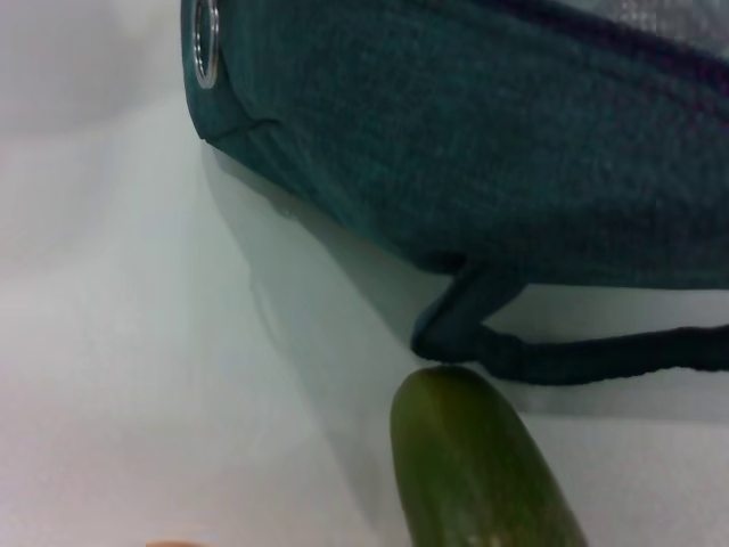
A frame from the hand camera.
Prompt: Where along the depth axis is the loose handle strap at <568, 352>, counting from the camera, in metres? A rough figure will do. Return JSON.
Response: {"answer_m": 0.24}

Prompt: Depth of point <664, 315> from the viewer, in metres? A rough figure will do. Return JSON.
Response: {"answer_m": 0.27}

Prompt: Tell me the distance between the camera and point <598, 242>. Give it in metres. A rough figure will do. Return JSON.
Response: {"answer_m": 0.14}

Prompt: How far is point <117, 139> from where the picture was taken, in metres? A rough figure will do. Return JSON.
Response: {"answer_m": 0.27}

Prompt: Find the distance between point <106, 130> and the camera. Give it in metres. A rough figure will do. Return JSON.
Response: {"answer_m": 0.27}

Prompt: I need to know: is point <196, 366> over 0.1m from the camera? Return JSON.
Response: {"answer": true}

Prompt: How far into the scene is point <237, 138>, counting from the camera, in metres? A rough figure will do. Return JSON.
Response: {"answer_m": 0.20}

Prompt: Work out how far point <705, 350> is from the camera's viewpoint. Give it in metres. A rough figure will do. Return JSON.
Response: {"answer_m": 0.23}

